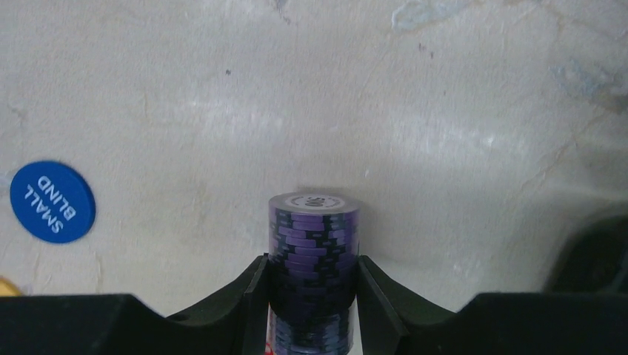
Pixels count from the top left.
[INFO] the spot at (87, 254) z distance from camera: 188 mm
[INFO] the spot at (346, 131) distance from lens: 158 mm
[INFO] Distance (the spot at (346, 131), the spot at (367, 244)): 60 mm
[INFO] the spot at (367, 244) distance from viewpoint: 169 mm
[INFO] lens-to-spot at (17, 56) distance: 167 mm
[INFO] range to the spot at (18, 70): 168 mm
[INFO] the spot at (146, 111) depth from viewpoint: 166 mm
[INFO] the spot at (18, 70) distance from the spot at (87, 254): 106 mm
